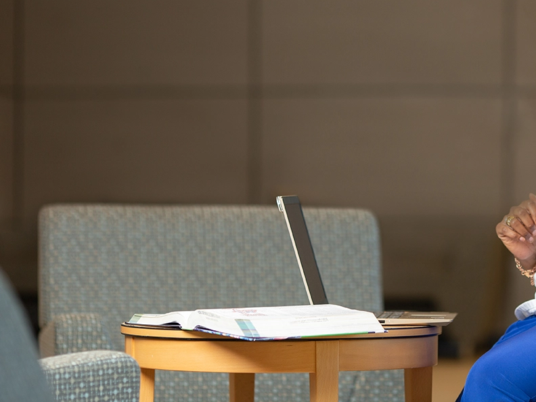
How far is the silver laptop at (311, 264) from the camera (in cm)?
419.8
